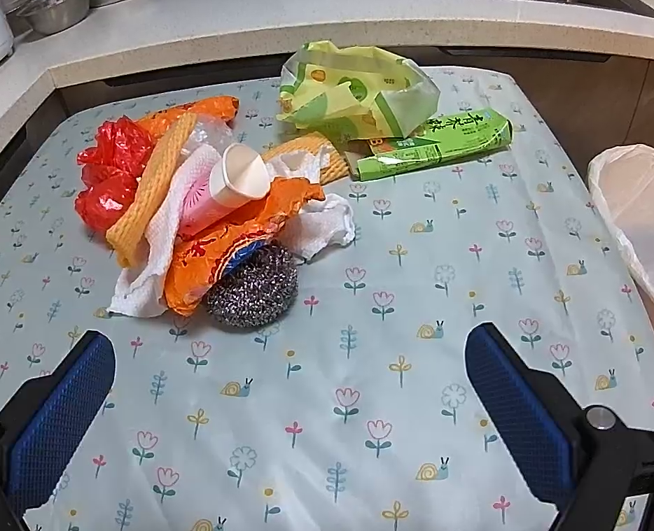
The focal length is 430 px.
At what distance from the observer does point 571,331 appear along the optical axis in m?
0.279

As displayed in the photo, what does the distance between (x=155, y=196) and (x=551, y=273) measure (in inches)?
12.38

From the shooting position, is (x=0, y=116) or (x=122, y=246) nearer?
(x=122, y=246)

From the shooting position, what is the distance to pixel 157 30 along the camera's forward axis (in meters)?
0.564

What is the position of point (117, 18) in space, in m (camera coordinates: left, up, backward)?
(0.398, 0.464, -0.652)

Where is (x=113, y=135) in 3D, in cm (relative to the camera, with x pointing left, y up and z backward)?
(21.7, 12.9, -38.6)

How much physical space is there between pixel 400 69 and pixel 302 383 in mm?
288

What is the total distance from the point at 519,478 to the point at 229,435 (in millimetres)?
183

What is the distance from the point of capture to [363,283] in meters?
0.326

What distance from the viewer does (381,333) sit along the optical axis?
0.298 m

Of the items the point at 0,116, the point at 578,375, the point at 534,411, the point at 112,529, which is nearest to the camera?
the point at 534,411

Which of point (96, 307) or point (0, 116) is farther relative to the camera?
point (0, 116)

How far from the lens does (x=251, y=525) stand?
220mm

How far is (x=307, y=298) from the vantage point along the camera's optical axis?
32.2 cm

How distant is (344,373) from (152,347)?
143 millimetres

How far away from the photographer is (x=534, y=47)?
1.693ft

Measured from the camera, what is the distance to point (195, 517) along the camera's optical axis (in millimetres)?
222

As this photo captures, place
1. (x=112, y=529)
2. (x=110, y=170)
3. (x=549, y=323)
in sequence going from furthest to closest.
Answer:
(x=110, y=170), (x=549, y=323), (x=112, y=529)

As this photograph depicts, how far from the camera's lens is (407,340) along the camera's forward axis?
0.292 m

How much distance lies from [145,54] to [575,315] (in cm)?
61.6

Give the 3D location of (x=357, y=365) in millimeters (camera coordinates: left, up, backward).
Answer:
(-21, -67, -284)

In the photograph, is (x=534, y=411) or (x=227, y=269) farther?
(x=227, y=269)

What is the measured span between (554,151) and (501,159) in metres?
0.068
